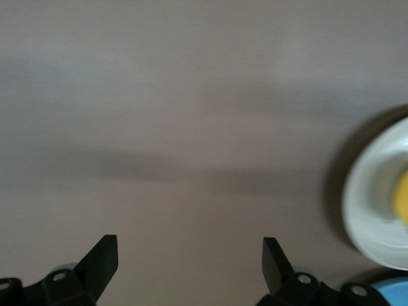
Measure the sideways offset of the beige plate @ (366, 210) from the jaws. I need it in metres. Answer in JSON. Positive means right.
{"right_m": 0.20}
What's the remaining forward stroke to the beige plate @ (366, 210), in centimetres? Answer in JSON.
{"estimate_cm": 12}
